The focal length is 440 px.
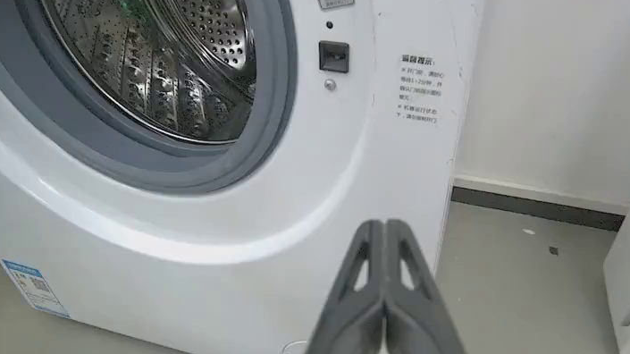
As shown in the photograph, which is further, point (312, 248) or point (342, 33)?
point (312, 248)

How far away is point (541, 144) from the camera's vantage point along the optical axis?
0.821 meters

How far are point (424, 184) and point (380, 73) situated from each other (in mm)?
94

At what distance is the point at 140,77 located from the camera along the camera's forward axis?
1.902ft

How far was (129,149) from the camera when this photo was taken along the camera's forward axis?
523 millimetres

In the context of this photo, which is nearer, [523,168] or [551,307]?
[551,307]

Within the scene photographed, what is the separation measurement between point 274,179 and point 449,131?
0.180 metres

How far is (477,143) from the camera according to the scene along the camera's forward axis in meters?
0.881

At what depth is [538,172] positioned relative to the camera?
33.80 inches

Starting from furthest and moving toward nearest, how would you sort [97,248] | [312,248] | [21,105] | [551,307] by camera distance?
[551,307] → [97,248] → [21,105] → [312,248]

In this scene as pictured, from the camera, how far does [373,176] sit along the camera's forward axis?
357 mm

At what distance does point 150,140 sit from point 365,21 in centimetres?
34.5

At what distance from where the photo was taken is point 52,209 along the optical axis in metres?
0.548

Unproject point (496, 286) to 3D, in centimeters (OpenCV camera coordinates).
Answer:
(33.4, 20.1, 76.3)

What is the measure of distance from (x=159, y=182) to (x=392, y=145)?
266 millimetres

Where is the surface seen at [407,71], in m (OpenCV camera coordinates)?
(0.063, -0.072, 0.300)

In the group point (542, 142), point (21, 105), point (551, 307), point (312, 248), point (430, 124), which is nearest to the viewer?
point (430, 124)

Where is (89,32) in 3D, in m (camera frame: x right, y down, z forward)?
(-0.256, -0.166, 0.556)

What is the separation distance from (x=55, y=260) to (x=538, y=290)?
2.493ft

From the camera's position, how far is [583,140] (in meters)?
0.780

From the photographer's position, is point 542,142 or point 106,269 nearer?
point 106,269

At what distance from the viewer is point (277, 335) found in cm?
54.0

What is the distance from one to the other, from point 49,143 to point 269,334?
1.066 feet
